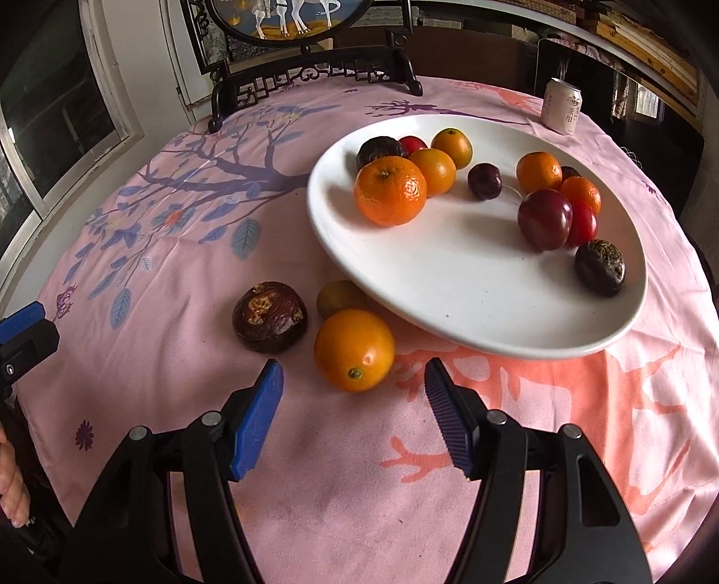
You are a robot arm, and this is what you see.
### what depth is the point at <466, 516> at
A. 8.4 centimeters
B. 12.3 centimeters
A. 8.4 centimeters

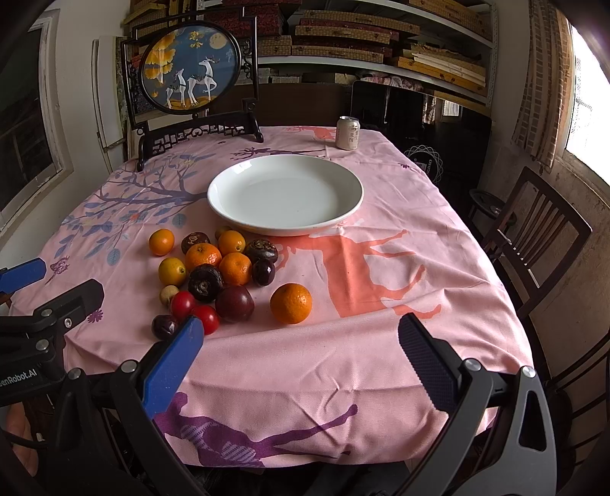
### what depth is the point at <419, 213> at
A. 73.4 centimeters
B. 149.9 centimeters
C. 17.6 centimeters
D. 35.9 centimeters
D. 35.9 centimeters

